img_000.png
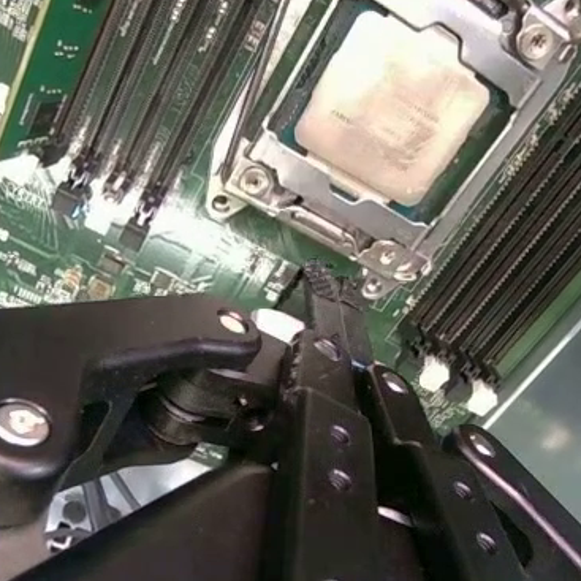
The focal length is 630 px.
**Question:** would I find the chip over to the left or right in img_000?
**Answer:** right

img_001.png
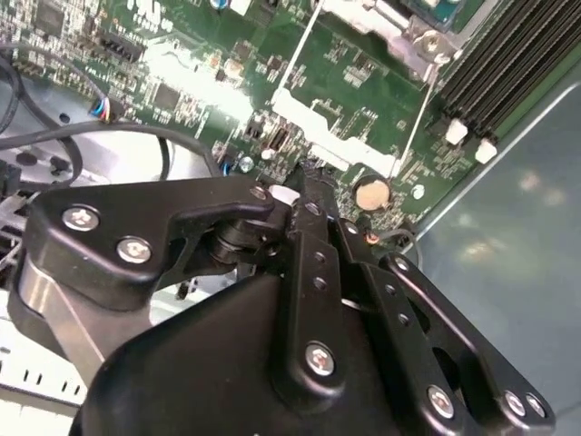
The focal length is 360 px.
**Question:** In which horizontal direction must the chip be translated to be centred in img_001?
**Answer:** right

